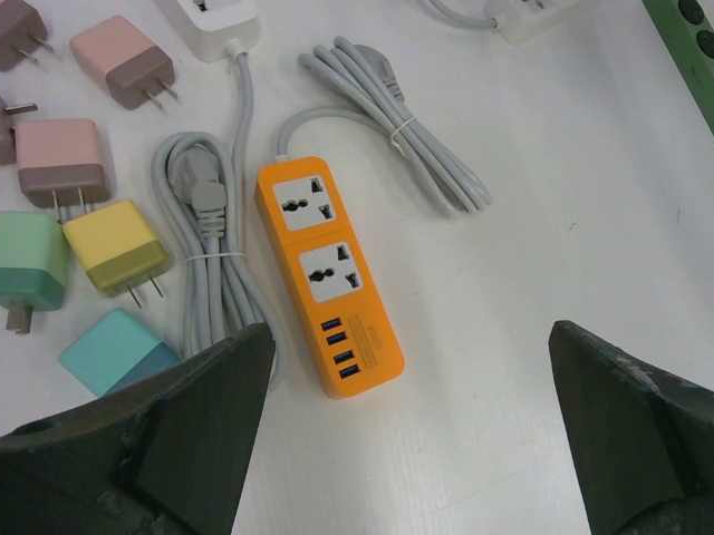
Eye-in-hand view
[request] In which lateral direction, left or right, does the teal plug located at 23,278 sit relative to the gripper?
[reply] That's left.
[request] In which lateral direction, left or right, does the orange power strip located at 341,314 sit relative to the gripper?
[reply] That's left.
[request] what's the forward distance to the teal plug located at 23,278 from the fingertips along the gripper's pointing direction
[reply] Around 7.1 centimetres to go.
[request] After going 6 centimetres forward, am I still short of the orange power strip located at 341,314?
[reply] yes
